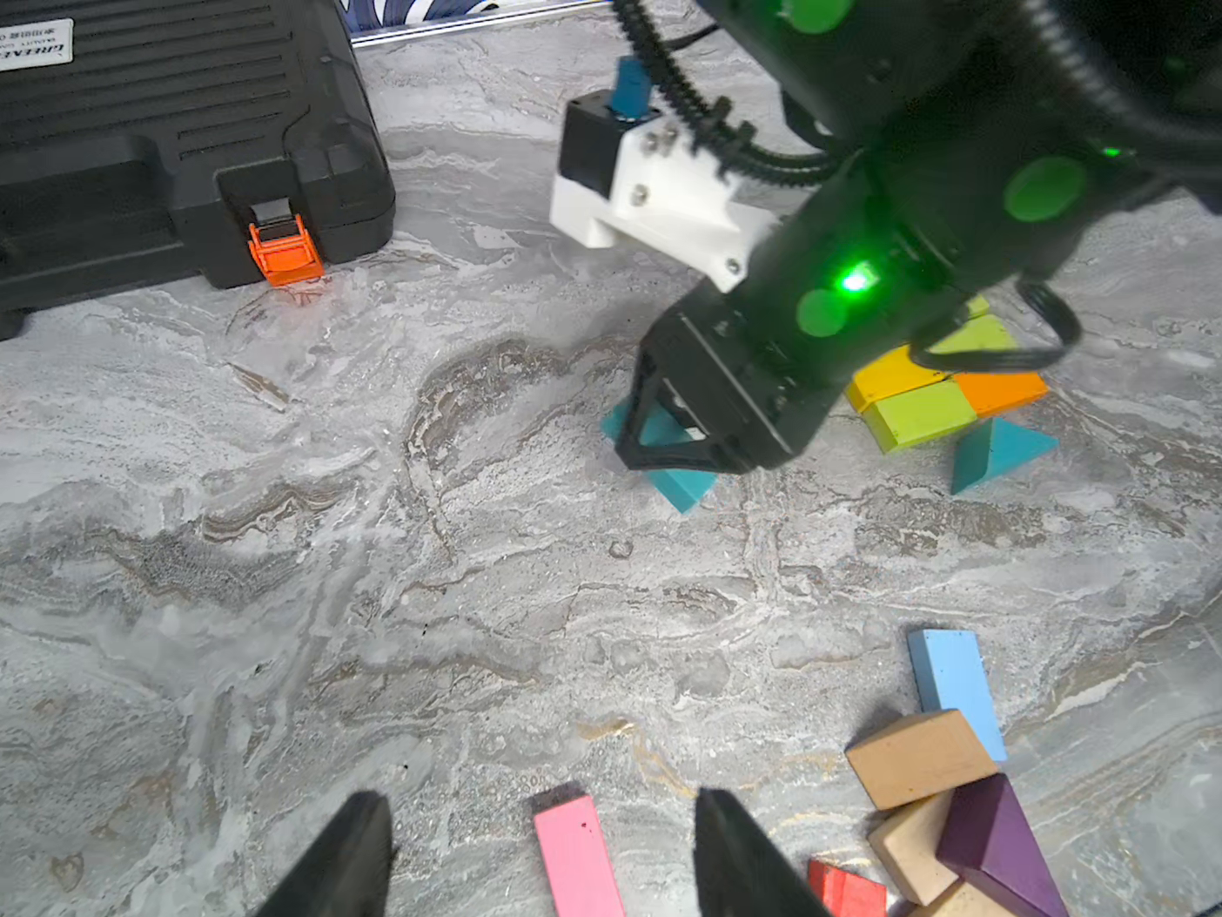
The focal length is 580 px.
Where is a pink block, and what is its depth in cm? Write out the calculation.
Location: (580, 881)
Edges: (549, 886), (613, 868)
Span in pixels = sqrt((613 - 549)**2 + (886 - 868)**2) = 66 px
Physical span ~ 3.0 cm
Depth = focal length * physical span / span in pixels = 580 * 3.0 / 66 = 26.4 cm
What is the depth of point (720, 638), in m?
0.32
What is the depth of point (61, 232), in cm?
35.5
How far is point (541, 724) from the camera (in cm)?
30.0
